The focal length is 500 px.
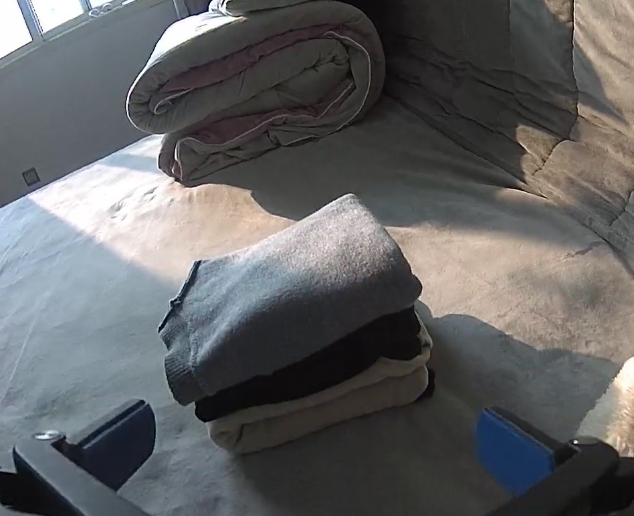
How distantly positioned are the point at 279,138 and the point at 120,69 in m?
1.678

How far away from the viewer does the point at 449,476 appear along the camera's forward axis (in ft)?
1.041

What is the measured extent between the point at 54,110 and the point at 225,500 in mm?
2393

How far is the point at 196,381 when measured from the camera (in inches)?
13.12

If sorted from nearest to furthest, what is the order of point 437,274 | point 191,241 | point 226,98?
point 437,274 < point 191,241 < point 226,98

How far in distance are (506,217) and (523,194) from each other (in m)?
0.047

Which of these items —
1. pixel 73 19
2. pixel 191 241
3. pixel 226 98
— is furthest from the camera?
pixel 73 19

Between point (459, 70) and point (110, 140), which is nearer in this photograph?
point (459, 70)

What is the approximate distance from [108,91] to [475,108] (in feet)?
6.757

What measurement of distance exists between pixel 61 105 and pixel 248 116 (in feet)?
5.735

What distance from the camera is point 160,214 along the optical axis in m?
0.866

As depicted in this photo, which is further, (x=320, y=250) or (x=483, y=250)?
(x=483, y=250)

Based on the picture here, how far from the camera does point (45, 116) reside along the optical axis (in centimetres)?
217.0

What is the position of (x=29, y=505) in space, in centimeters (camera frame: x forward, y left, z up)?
(7.1, 5.2, -4.4)

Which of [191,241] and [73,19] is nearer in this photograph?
[191,241]

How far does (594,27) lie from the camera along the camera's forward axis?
0.434 meters

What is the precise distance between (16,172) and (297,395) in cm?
249.2

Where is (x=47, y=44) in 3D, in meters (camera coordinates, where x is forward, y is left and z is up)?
(2.032, 1.316, 1.070)

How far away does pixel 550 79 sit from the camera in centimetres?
54.5

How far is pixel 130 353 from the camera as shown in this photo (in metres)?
0.544

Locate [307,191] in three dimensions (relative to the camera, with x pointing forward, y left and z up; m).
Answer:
(0.756, 0.015, 0.102)

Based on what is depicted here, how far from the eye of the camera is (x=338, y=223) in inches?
16.05

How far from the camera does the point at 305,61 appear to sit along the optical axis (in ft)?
2.929
